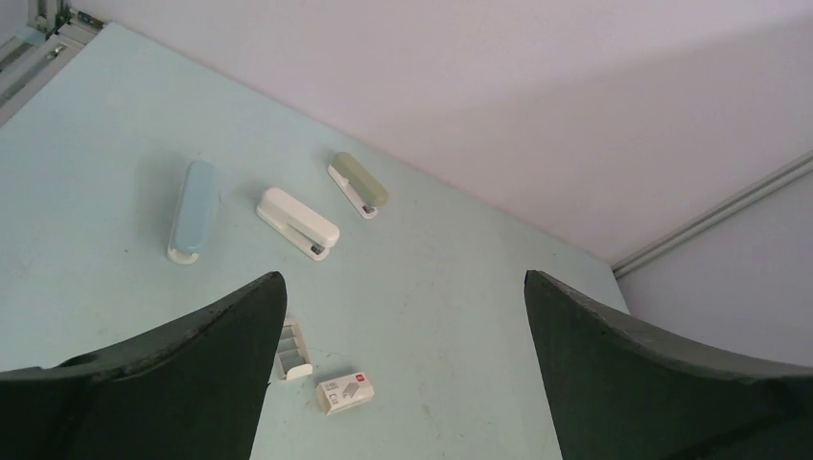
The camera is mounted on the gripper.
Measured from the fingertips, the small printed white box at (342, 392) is 0.32 m away.
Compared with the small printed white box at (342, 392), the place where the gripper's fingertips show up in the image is higher.
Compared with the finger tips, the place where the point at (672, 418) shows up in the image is lower.
